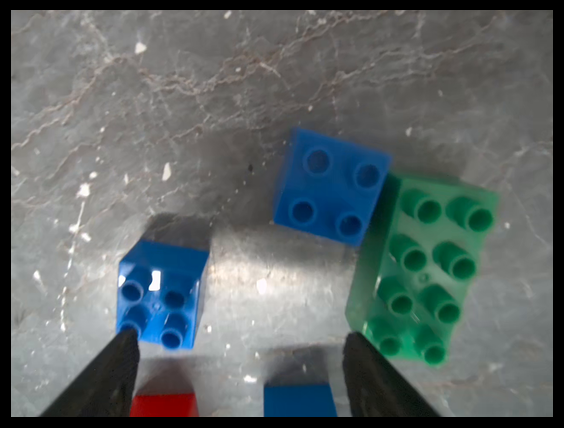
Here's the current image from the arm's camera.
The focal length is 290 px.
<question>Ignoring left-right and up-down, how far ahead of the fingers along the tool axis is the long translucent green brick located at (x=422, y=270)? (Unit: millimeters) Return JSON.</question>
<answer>{"result_mm": 15}</answer>
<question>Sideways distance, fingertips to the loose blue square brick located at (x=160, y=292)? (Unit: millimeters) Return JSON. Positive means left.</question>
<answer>{"left_mm": 32}</answer>
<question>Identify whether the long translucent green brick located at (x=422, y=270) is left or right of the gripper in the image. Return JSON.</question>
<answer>{"result": "right"}</answer>
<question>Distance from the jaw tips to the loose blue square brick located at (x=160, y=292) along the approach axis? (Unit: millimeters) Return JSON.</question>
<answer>{"result_mm": 17}</answer>
